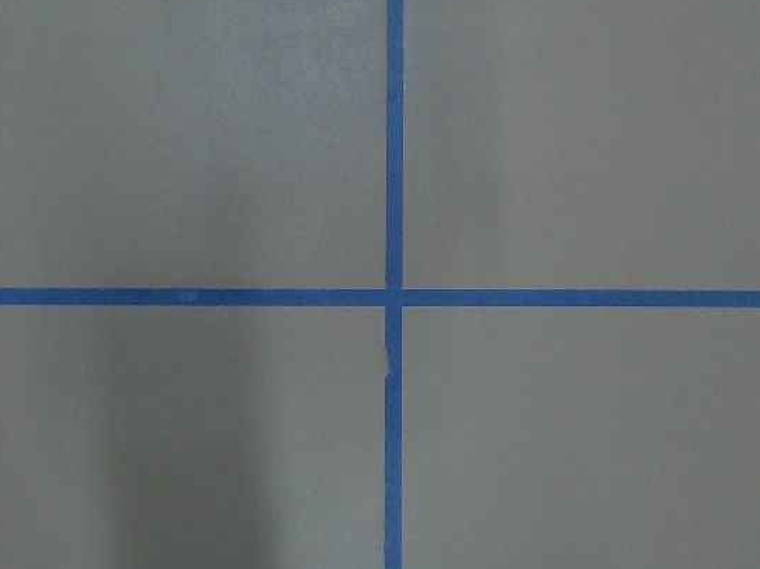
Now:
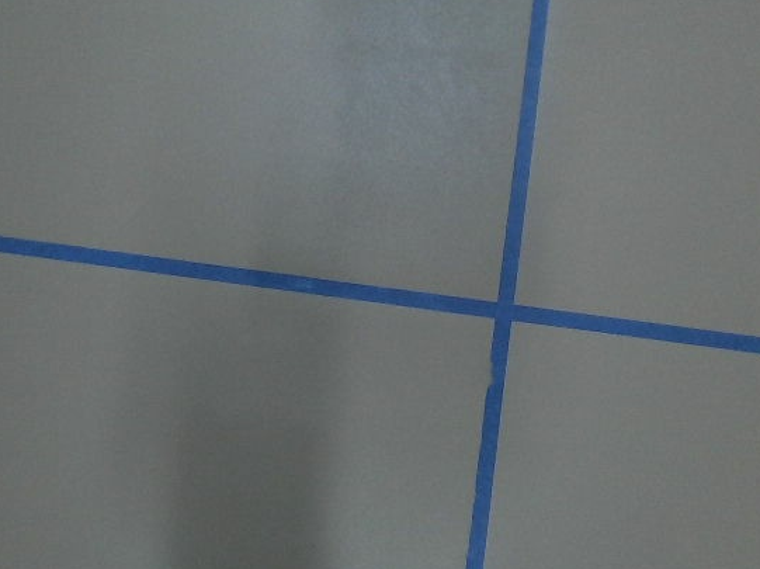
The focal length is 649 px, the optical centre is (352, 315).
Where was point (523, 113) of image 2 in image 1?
[390, 89]
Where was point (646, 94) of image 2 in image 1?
[513, 55]
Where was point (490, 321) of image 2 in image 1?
[381, 308]
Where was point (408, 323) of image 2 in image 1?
[298, 322]
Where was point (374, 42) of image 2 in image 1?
[226, 31]
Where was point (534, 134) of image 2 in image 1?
[404, 110]
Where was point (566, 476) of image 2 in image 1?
[472, 452]
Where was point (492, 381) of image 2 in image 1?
[390, 369]
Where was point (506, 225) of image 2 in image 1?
[386, 209]
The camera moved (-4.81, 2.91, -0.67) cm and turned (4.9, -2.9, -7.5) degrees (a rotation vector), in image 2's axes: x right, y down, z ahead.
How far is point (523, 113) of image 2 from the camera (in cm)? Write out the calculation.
In image 1: (390, 89)
Lens distortion: small
Corrected for the turn = (390, 89) rotated by (-4.9, 2.9, 7.5) degrees = (447, 157)
Shift in x = 447 − 523 = -76 px
Pixels from centre = 447 − 352 = 95 px
Depth = (focal length × move right − pixels from centre × move ahead) / shift = (649 × (-4.81) − 95 × (-0.67)) / (-76) = (-3121.69 − (-63.65)) / (-76) = -3058.04 / (-76) = 40.2 cm
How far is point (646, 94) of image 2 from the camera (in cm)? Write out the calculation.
In image 1: (513, 55)
Lens distortion: small
Corrected for the turn = (513, 55) rotated by (-4.9, 2.9, 7.5) degrees = (572, 139)
Shift in x = 572 − 646 = -74 px
Pixels from centre = 572 − 352 = 220 px
Depth = (focal length × move right − pixels from centre × move ahead) / shift = (649 × (-4.81) − 220 × (-0.67)) / (-74) = (-3121.69 − (-147.4)) / (-74) = -2974.29 / (-74) = 40.2 cm
